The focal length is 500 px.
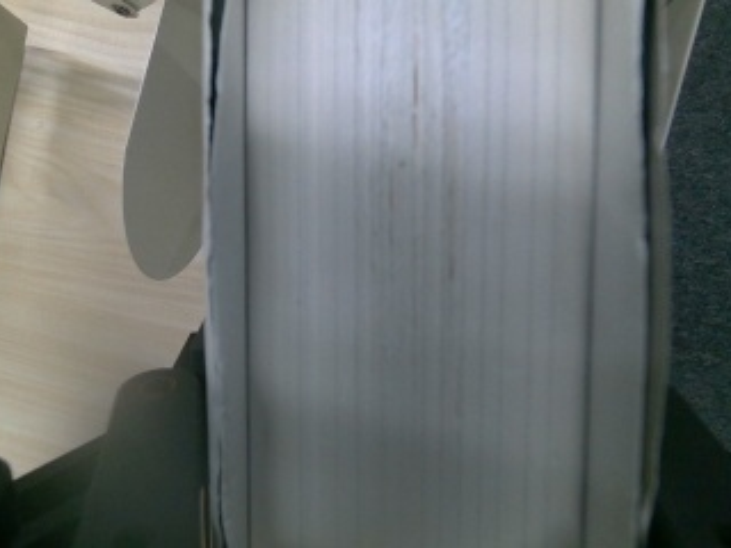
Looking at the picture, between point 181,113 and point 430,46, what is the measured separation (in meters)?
0.094

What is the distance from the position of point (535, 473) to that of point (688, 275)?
1.041m

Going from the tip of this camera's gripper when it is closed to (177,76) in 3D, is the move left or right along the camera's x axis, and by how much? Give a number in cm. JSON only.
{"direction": "left", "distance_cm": 4.7}

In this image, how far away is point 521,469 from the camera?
0.209 ft

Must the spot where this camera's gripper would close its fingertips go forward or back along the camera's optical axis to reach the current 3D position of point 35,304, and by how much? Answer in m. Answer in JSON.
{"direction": "forward", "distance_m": 0.146}

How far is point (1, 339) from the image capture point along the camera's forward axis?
258 millimetres

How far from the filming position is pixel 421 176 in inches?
2.43

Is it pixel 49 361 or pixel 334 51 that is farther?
pixel 49 361

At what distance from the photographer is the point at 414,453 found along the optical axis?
64mm

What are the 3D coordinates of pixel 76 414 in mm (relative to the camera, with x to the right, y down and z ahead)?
(-160, 78, 260)

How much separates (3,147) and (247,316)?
27.8cm

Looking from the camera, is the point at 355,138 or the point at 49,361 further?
the point at 49,361

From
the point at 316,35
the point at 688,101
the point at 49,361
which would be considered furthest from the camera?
the point at 688,101

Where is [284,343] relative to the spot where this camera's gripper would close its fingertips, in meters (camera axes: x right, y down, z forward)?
(-0.008, 0.000, -0.050)

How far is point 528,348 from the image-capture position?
0.063m

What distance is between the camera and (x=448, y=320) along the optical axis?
0.063m

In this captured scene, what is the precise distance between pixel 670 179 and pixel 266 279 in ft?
3.437

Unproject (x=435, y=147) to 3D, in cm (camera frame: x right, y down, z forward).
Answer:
(0.8, -1.5, 6.1)

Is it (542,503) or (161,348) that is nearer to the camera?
(542,503)

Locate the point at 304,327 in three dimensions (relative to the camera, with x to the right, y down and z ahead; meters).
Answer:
(-0.008, 0.007, 0.063)

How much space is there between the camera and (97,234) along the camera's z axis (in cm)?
26.0

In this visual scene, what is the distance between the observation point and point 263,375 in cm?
6.3

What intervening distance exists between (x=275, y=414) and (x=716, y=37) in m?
1.152

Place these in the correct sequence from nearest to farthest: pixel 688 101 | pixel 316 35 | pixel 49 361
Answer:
1. pixel 316 35
2. pixel 49 361
3. pixel 688 101

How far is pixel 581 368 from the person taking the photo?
63 millimetres

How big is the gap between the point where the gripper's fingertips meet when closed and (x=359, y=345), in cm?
5.0

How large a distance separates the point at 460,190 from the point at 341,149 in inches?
0.61
